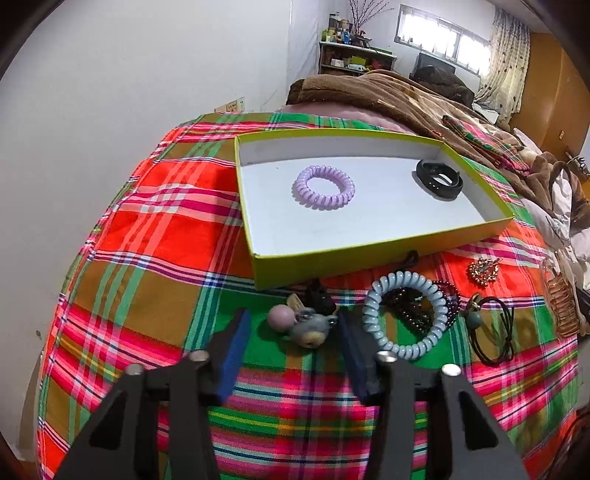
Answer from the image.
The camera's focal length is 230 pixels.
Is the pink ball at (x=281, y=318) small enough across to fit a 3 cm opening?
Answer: yes
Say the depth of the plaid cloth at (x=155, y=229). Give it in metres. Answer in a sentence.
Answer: From the lens, the plaid cloth at (x=155, y=229) is about 0.152 m away.
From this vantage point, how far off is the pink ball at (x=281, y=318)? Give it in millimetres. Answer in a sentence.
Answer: From the lens, the pink ball at (x=281, y=318) is about 112 mm away.
